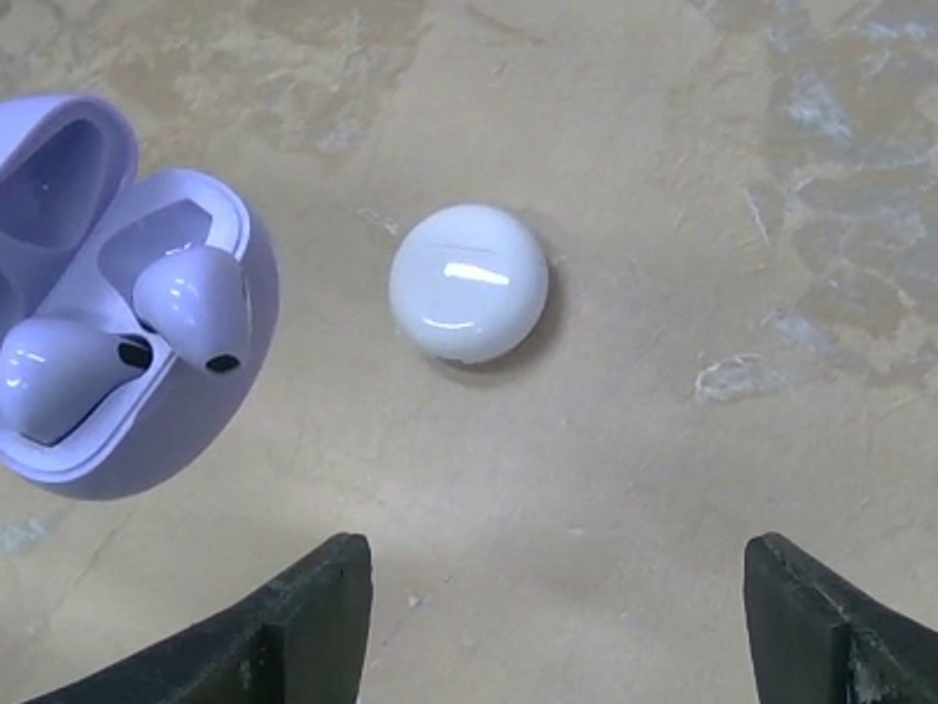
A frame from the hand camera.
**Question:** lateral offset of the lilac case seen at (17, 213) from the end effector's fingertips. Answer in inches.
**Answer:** Left 2.8 in.

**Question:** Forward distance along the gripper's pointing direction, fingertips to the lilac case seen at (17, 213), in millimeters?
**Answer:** 18 mm.

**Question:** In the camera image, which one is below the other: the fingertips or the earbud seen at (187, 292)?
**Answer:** The fingertips.

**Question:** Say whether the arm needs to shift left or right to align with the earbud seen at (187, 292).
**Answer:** Left.

